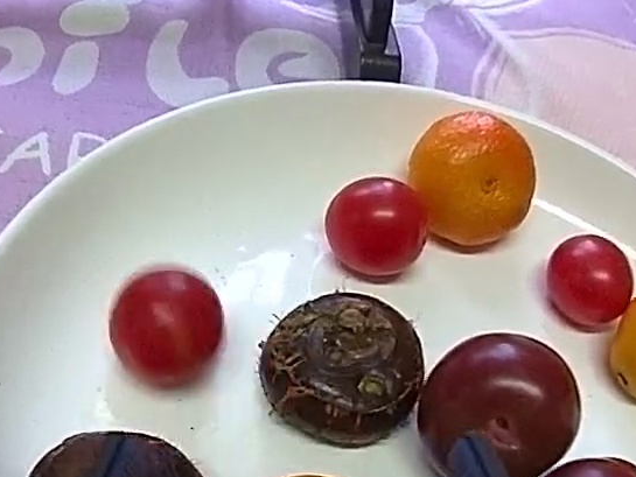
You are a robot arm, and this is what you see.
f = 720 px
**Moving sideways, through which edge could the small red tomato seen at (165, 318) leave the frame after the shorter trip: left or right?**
left

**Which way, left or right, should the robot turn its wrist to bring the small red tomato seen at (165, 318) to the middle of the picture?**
left

